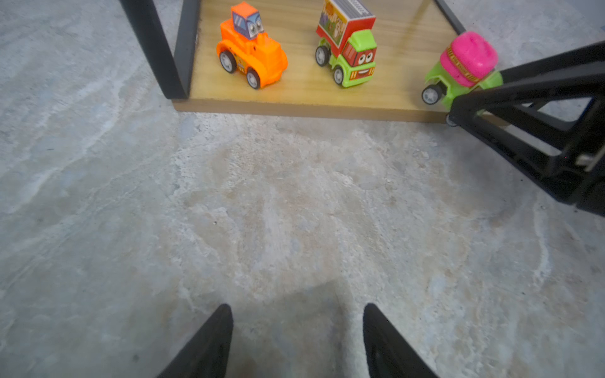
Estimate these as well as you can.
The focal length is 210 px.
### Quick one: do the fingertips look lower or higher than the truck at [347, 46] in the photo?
lower

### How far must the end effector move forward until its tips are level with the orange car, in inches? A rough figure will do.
4 inches

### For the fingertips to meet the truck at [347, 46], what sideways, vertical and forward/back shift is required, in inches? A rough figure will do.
1 inch right, then 4 inches up, then 5 inches forward

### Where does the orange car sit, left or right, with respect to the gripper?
left

